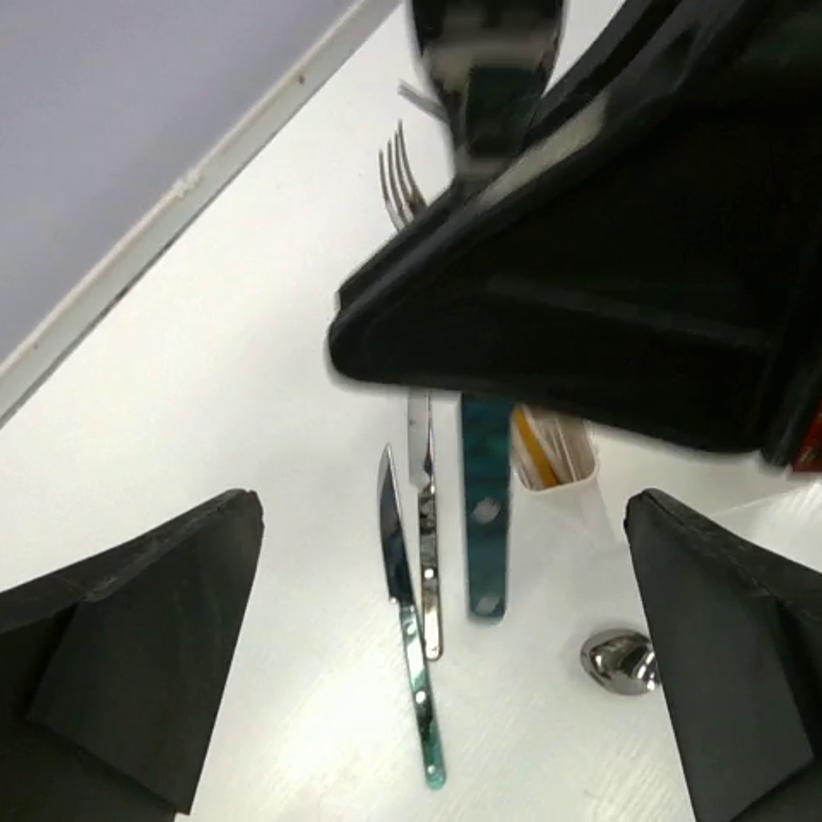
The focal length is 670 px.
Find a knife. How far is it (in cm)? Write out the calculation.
Location: (393, 543)
Edge pixels: (380, 466), (435, 788)
Size in pixels = sqrt((435 - 380)**2 + (788 - 466)**2) = 327 px
Real size ~ 22.1 cm
Depth = focal length * real size / size in pixels = 670 * 22.1 / 327 = 45.3 cm
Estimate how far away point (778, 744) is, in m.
0.080
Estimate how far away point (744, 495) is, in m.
0.476
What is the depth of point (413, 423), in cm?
50.4
